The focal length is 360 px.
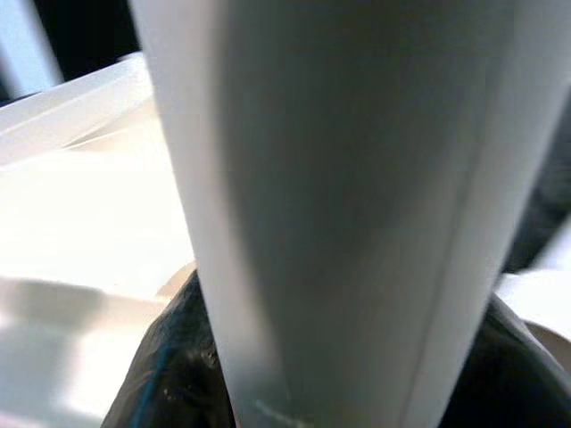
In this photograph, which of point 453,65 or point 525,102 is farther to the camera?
point 525,102

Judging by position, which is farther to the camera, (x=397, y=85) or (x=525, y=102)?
(x=525, y=102)

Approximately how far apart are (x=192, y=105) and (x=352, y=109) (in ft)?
0.070

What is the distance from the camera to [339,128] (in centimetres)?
4.4

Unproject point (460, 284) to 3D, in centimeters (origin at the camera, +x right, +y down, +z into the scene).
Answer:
(3.0, 1.3, 6.1)

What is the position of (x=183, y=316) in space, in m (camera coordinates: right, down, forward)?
(-0.018, 0.019, 0.064)

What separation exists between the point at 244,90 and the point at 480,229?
5.1cm

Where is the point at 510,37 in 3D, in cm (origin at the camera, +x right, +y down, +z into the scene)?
(2.9, -2.2, 4.7)

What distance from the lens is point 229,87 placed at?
0.043 metres

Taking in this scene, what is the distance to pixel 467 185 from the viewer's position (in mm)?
54

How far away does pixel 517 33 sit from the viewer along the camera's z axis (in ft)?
0.156

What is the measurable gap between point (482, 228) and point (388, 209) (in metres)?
0.031

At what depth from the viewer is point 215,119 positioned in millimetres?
46

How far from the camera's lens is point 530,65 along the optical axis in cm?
5.6

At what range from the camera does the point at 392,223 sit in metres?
0.049

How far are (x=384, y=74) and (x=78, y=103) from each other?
386 mm

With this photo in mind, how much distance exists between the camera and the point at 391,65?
0.041m

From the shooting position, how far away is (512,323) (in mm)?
67

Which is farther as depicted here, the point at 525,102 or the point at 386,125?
the point at 525,102
